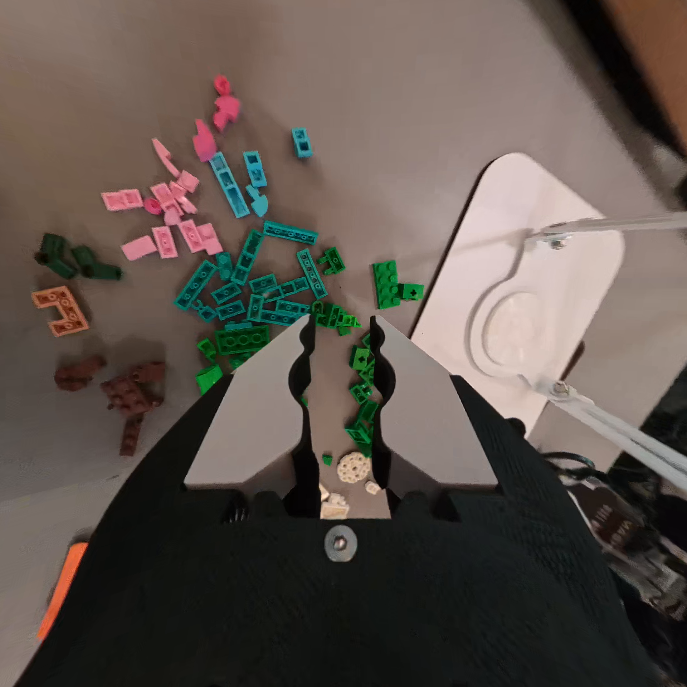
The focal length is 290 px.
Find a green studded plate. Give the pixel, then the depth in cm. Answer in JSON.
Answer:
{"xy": [386, 284], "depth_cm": 20.3}

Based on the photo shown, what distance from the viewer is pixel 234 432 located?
0.246 feet

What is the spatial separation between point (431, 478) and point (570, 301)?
270 mm

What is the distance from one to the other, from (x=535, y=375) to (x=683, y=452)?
1787 mm

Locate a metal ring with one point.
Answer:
[520, 267]

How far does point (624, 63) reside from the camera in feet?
0.689

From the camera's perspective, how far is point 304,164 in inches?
6.79

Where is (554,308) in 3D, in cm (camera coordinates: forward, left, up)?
(24.7, -18.1, 3.0)

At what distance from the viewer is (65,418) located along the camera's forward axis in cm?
17.2

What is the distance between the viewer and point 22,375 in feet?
0.525

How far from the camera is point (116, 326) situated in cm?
16.7

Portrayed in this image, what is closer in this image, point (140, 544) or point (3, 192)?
point (140, 544)

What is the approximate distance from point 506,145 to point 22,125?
0.278 meters

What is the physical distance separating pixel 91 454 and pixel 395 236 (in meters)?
0.243

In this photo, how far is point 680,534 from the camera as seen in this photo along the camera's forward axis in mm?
1219

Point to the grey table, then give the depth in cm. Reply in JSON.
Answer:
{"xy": [371, 93], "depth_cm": 17.2}

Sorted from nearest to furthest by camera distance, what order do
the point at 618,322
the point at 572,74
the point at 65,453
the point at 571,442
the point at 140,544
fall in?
the point at 140,544 < the point at 65,453 < the point at 572,74 < the point at 618,322 < the point at 571,442

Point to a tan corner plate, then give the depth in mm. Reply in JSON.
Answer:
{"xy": [61, 310], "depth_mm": 153}

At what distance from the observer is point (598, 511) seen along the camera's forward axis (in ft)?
0.981

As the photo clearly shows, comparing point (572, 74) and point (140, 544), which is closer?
point (140, 544)

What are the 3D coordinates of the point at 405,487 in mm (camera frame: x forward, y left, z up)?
(70, -15, -35)
